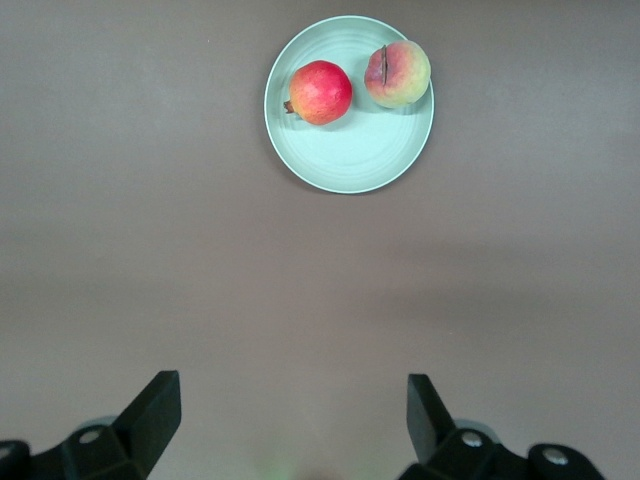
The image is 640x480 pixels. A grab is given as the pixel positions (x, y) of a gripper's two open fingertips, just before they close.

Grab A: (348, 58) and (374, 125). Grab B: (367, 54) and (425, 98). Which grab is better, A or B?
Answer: B

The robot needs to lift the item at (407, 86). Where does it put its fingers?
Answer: [[368, 52], [422, 101]]

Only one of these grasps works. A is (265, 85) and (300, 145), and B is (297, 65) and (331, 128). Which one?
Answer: B

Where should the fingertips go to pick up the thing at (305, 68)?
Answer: [[285, 97], [355, 92]]

